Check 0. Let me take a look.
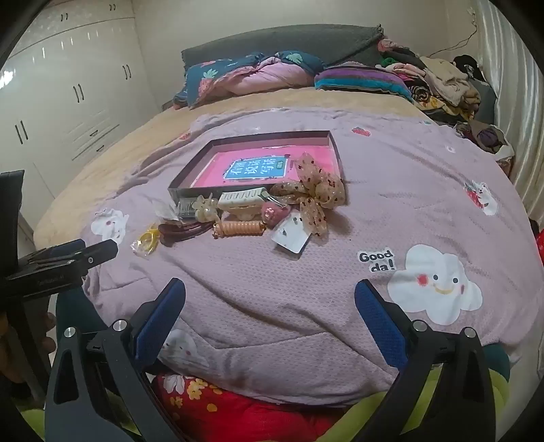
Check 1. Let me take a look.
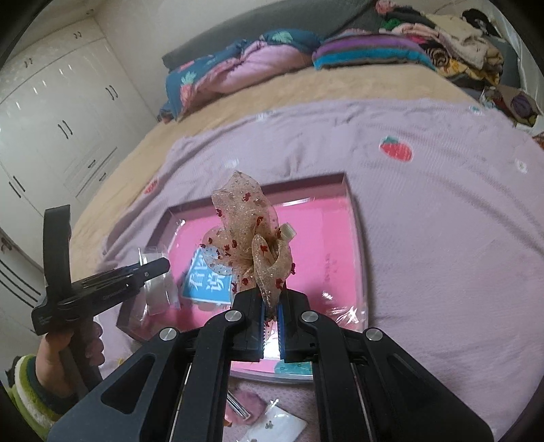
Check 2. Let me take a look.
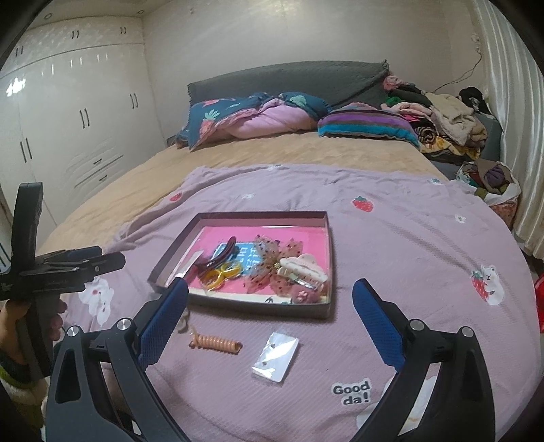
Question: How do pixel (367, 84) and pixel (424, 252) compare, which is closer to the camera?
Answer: Pixel (424, 252).

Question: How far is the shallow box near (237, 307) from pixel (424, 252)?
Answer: About 13.8 inches.

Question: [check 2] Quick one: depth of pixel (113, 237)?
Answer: About 21.1 inches.

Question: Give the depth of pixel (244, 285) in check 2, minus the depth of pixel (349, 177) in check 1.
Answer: 2.3 inches.

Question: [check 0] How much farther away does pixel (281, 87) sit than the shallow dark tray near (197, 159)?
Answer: About 29.8 inches.

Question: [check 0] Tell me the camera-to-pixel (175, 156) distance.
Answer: About 20.8 inches.

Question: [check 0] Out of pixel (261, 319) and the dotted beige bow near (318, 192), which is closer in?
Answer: Pixel (261, 319).

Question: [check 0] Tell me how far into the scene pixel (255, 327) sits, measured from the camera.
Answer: About 8.3 inches.

